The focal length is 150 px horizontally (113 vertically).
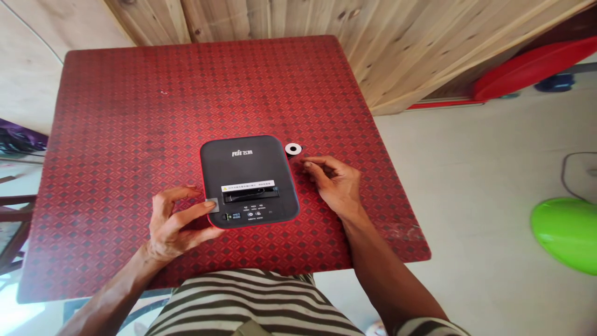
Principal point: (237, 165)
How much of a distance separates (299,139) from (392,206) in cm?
25.4

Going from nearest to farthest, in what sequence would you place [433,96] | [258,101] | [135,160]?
[135,160], [258,101], [433,96]

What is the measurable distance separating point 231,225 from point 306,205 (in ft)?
0.58

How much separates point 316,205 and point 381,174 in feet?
0.55

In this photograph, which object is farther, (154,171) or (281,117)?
(281,117)

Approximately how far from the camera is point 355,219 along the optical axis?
237 mm

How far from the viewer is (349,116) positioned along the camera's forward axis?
34.4 centimetres

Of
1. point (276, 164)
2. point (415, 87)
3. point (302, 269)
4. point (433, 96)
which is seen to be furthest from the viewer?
point (433, 96)

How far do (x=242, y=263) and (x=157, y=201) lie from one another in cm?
21.1

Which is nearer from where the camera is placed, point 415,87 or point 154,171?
point 154,171

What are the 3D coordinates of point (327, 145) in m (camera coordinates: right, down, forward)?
(0.196, -0.059, 0.325)

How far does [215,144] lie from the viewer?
0.21 metres

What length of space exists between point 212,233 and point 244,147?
167 mm

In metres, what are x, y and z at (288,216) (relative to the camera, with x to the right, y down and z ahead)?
(0.065, 0.085, 0.191)

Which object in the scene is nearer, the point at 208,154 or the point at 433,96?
the point at 208,154

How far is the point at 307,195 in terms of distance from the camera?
29.6 centimetres

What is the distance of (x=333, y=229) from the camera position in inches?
11.09

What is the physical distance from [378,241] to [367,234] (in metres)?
0.02

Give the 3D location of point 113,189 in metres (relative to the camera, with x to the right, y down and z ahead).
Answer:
(-0.246, 0.060, 0.296)

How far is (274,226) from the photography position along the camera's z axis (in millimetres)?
281

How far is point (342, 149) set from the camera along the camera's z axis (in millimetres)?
323

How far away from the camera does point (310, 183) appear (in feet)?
0.99

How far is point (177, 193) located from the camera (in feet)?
0.65
